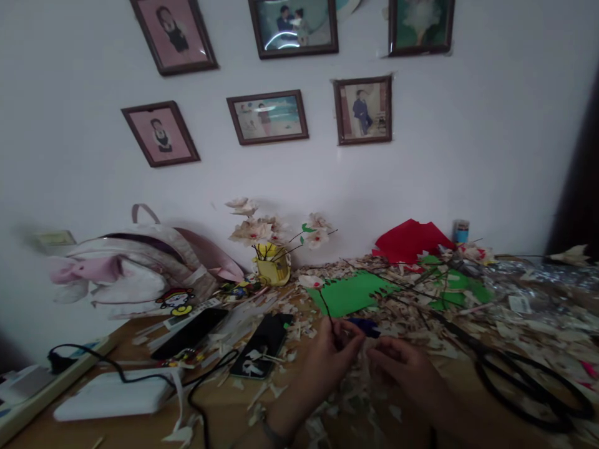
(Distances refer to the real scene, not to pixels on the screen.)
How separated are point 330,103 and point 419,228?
1.871ft

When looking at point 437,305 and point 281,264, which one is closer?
point 437,305

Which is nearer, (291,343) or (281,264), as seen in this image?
(291,343)

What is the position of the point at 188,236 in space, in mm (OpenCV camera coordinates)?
(-375, 57, 727)

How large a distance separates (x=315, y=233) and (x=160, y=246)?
17.17 inches

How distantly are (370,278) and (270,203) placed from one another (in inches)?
17.44

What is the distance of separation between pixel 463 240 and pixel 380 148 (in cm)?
47.6

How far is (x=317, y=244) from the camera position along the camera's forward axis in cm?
54.4

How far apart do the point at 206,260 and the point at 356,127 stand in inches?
29.49

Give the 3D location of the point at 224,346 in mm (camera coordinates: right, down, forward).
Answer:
(-151, 333, 428)

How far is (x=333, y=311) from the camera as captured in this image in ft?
1.511

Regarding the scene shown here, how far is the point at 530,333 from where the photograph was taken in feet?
1.055

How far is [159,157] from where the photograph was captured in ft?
2.087

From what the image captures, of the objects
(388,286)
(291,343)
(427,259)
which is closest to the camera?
(291,343)

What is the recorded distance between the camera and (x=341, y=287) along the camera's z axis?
1.738 ft

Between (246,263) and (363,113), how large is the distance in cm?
74.1

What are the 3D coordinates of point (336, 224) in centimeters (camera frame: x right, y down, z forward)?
(12.7, 0.2, 65.1)

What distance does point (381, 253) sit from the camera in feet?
1.923

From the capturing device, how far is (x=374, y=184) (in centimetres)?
58.8

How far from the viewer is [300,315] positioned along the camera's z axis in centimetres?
48.1

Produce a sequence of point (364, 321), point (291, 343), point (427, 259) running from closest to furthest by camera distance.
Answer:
point (364, 321)
point (291, 343)
point (427, 259)

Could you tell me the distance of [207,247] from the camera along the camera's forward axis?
73.8 centimetres
